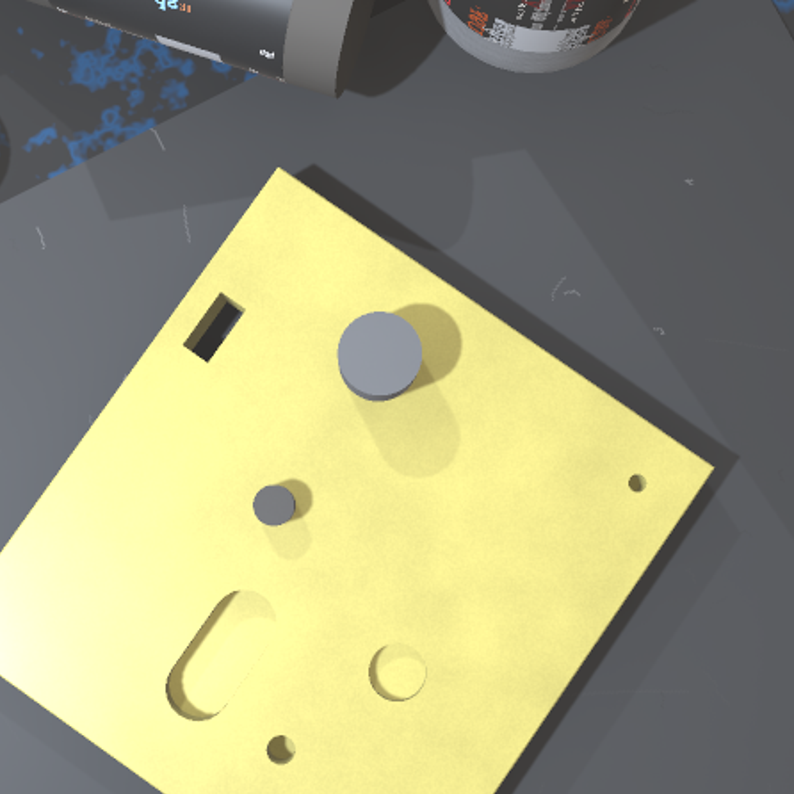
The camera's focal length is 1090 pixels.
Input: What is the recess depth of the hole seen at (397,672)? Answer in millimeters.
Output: Around 3 millimeters.
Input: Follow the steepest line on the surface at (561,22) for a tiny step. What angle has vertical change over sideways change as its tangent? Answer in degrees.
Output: Around 90 degrees.
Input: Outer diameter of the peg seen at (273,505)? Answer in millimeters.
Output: Around 11 millimeters.
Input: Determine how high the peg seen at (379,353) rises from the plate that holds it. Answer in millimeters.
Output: Around 16 millimeters.
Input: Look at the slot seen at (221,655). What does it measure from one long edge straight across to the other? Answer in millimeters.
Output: Around 18 millimeters.
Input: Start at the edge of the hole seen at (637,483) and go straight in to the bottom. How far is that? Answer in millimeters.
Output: Around 8 millimeters.
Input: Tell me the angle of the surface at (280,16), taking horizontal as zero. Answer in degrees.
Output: Around 40 degrees.
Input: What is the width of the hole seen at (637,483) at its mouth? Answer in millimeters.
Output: Around 5 millimeters.
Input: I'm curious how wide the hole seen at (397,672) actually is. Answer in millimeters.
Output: Around 16 millimeters.
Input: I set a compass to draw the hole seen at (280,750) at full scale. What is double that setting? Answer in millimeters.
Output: Around 8 millimeters.
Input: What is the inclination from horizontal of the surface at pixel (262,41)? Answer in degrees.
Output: Around 61 degrees.
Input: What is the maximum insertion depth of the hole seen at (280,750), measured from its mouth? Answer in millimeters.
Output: Around 7 millimeters.
